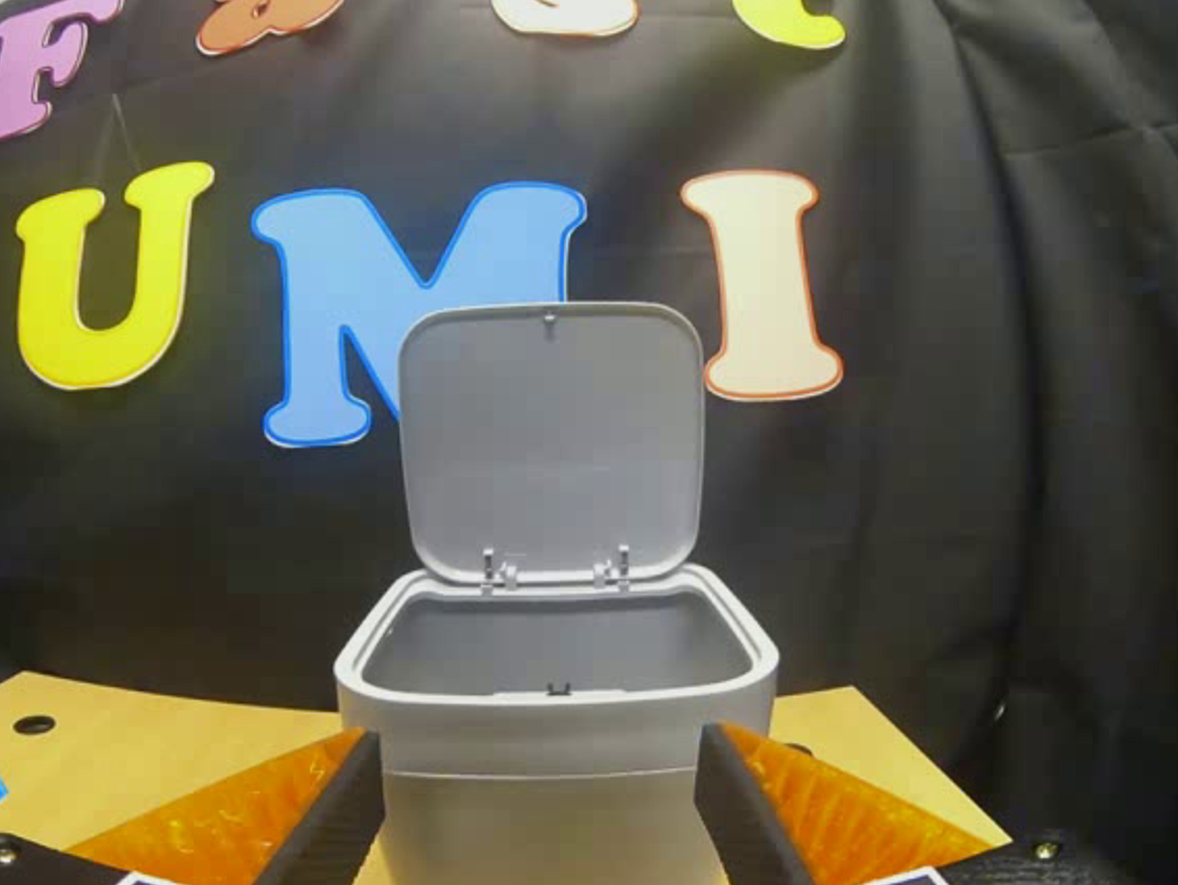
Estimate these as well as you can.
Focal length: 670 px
breadth of the lid at <554, 398> ... 19.6 centimetres
the lid at <554, 398> depth ... 42.1 centimetres
